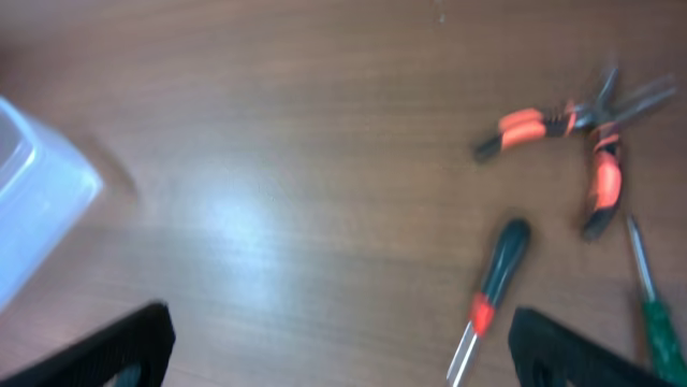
the green-handled screwdriver at pixel (661,338) forward distance from tips along the gripper's axis	10.1 cm.
tool-frame up/down offset to the green-handled screwdriver at pixel (661,338)	Down: 11.4 cm.
required lateral move for the green-handled screwdriver at pixel (661,338)	Right.
sideways alignment to the orange-and-black tool handle at pixel (513,238)	Right: 13.8 cm.
